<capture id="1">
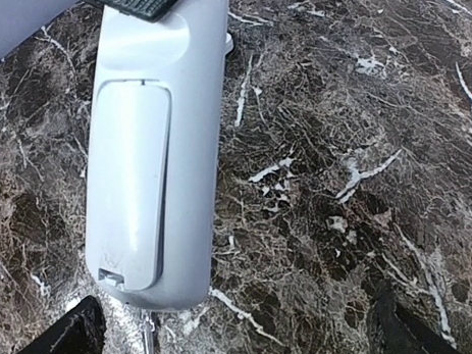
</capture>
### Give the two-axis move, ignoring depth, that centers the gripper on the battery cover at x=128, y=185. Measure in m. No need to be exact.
Left 0.03 meters; up 0.03 meters.

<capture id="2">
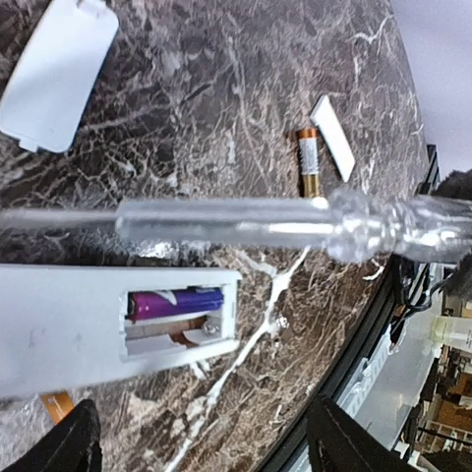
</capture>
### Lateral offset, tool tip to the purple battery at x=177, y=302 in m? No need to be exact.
Left 0.01 meters.

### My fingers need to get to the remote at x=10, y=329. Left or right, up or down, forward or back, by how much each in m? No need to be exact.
Left 0.05 meters; up 0.04 meters; back 0.00 meters.

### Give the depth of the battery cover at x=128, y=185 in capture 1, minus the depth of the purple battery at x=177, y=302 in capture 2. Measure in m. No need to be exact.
-0.02 meters.

